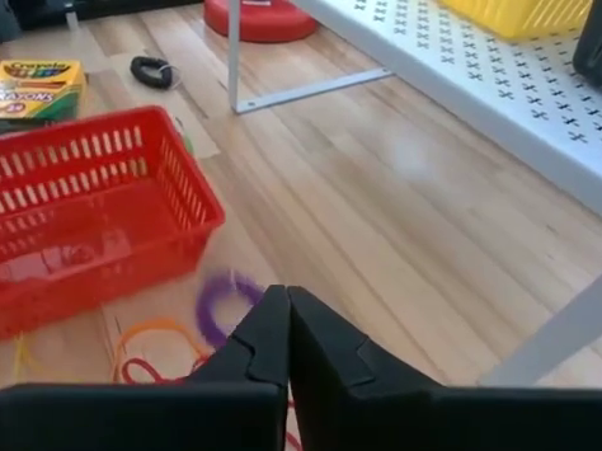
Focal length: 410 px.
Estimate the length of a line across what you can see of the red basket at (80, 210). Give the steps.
Actual span ≈ 11.9 cm
Edges: (35, 131), (73, 314)
Span in the image = √((73 - 35)² + (314 - 131)²) = 187 px
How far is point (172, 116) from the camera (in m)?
0.38
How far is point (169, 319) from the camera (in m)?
0.25
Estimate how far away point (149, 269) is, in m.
0.24
